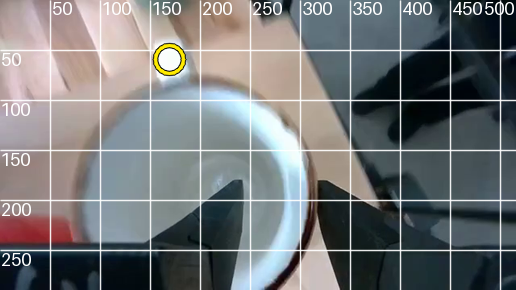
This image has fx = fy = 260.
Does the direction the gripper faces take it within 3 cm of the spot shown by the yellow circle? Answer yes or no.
No.
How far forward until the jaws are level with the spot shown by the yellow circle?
2.7 cm.
